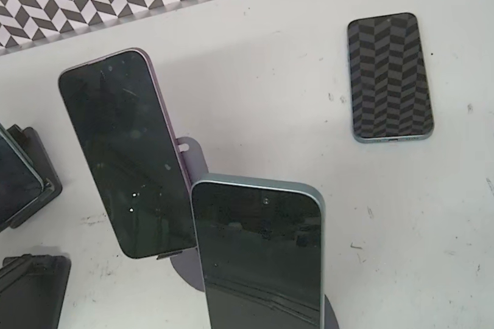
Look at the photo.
Query: If someone behind the camera can't find the teal phone at (259, 283), should I say check to the left or right of the purple-rimmed phone at (126, 150)?
Result: right
Query: To line the flat phone at (388, 74) up horizontally with the teal phone at (259, 283) in the image, which way should it slide, right or left?
Result: left
Query: A hand sweeping in sideways from the left side of the frame would come level with which one first, the purple-rimmed phone at (126, 150) or the flat phone at (388, 74)?
Result: the purple-rimmed phone
Query: If the gripper ignored the item closer to the image's top edge, which of the purple-rimmed phone at (126, 150) or the teal phone at (259, 283) would it pick?
Result: the teal phone
